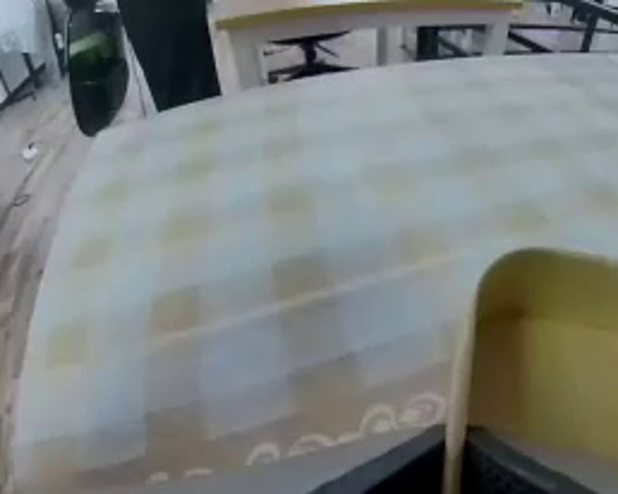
Estimate how far from the lens point [602, 82] is. In inches, please. No need to be exact.

approx. 13 in

What distance separates point [159, 274] from the camera? In inches, please. No need to be exact.

approx. 9 in

depth of point [580, 200]
In inches, please. No need to be exact.

approx. 8 in

Of point [432, 231] and point [338, 190], which is a longer way from the camera?

point [338, 190]

How far back from the lens is point [348, 221]? In inches, please. No need to be exact.

approx. 9 in

Depth to point [257, 238], please. In inches, please. No need to be exact.

approx. 9 in

How far does point [432, 231] sit from point [580, 200]? In inches, please. No need to be exact.

approx. 5 in

